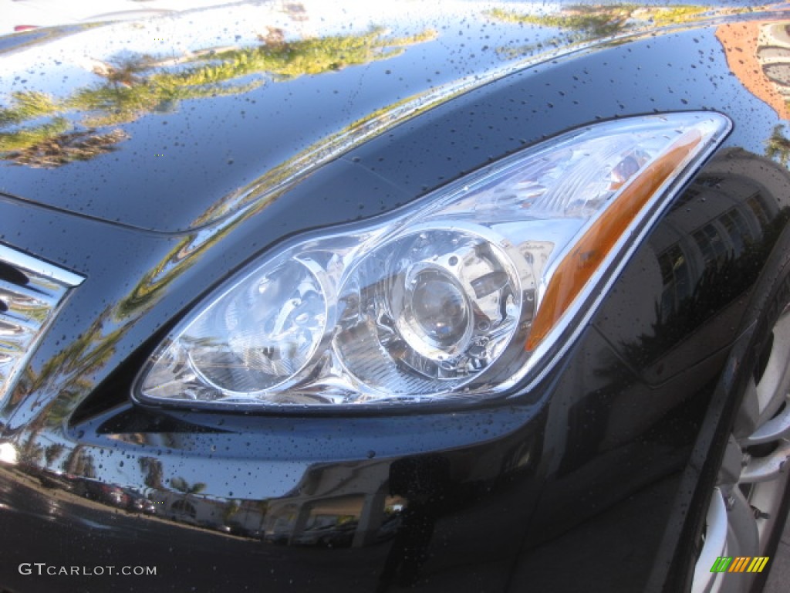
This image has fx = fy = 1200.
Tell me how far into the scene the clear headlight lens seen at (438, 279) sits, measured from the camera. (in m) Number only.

1.060

